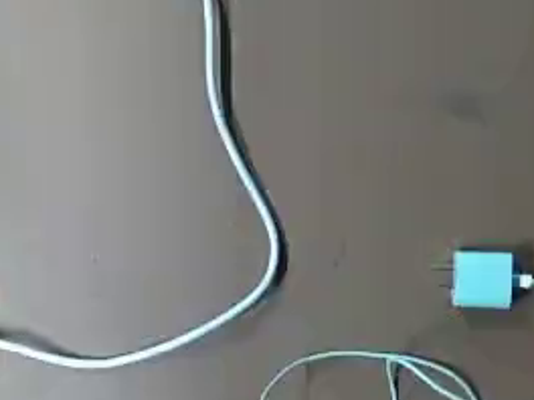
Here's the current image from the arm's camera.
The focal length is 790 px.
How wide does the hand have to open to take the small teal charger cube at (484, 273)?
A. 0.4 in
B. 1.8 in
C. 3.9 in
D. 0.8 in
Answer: B. 1.8 in
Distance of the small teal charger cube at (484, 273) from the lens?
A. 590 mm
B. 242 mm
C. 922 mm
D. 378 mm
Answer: A. 590 mm
